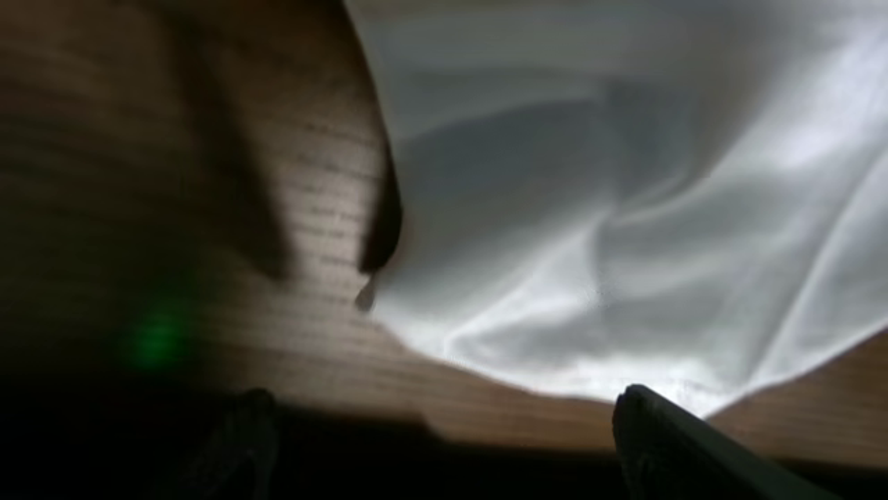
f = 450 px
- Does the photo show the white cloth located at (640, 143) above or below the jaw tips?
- Above.
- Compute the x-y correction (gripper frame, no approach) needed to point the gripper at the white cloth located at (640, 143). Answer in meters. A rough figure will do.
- Right: 0.04 m and up: 0.05 m.
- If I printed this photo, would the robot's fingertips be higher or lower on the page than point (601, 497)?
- Higher.
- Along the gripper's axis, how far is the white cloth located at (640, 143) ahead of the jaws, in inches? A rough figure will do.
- 1 in.
